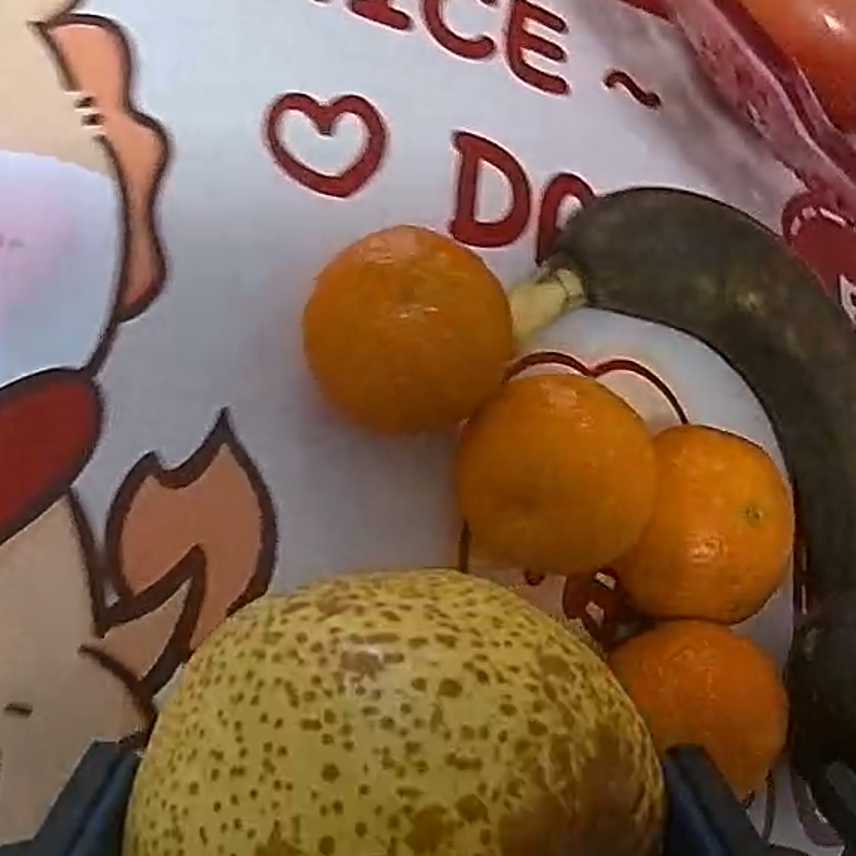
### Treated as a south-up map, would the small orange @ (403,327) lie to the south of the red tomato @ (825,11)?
no

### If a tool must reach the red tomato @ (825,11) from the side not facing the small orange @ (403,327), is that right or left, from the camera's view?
right

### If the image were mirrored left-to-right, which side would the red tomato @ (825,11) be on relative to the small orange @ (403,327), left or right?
left

